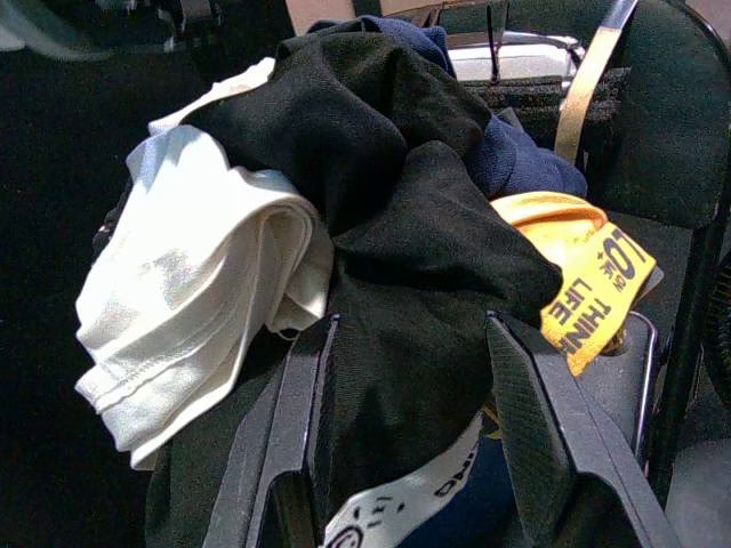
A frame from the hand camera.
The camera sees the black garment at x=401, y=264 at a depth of 125mm.
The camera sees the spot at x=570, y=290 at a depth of 193mm.
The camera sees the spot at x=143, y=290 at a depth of 138mm.
